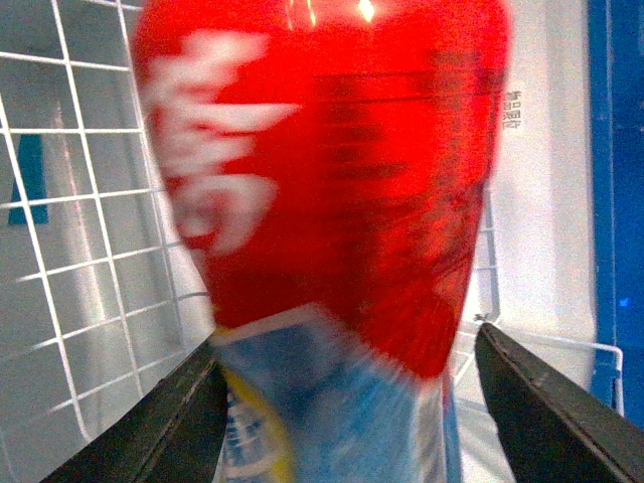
- What's the camera's distance to the surface at [224, 416]?
A: 23.7 cm
B: 13.8 cm
C: 40.7 cm
D: 8.0 cm
- D: 8.0 cm
- the camera and the surface at [298, 435] more than 5.6 cm apart?
A: Yes
B: No
- A: Yes
- How far from the surface at [298, 435] is the surface at [249, 394]?
- 1.2 cm.
- Give an estimate of the distance between the surface at [554, 462] and the surface at [218, 447].
A: 1.7 cm
B: 3.3 cm
C: 6.3 cm
- C: 6.3 cm
- Where along the depth axis is the surface at [218, 447], counting from the camera?
A: 15.0 cm
B: 8.0 cm
- B: 8.0 cm
- How much distance lies between the surface at [171, 381] and the surface at [195, 398], point to point?
- 0.6 cm.
- Check whether the distance from the camera to the surface at [249, 394] is below 13 cm.
A: No
B: Yes
- B: Yes
- What's the depth of the surface at [195, 398] in this frame?
A: 7.4 cm
B: 11.6 cm
C: 4.8 cm
- A: 7.4 cm
